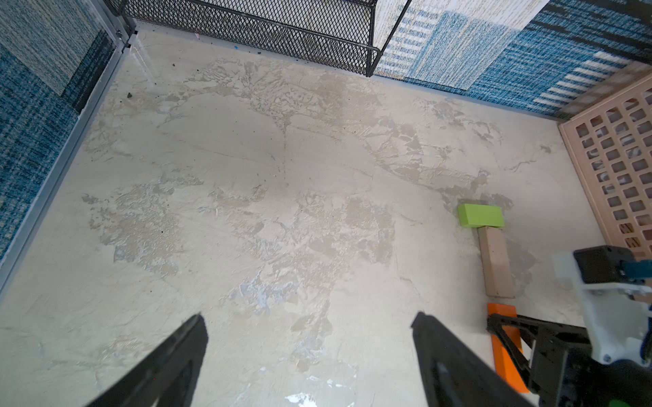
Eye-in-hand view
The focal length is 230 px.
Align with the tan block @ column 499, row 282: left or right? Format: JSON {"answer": "right"}
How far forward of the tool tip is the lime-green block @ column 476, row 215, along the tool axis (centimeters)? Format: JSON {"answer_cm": 22.3}
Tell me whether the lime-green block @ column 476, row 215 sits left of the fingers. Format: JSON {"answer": false}
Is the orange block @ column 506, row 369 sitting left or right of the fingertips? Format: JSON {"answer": "right"}
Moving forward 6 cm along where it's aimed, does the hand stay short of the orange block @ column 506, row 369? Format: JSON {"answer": true}
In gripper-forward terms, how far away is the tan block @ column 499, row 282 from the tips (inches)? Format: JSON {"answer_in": 6.5}
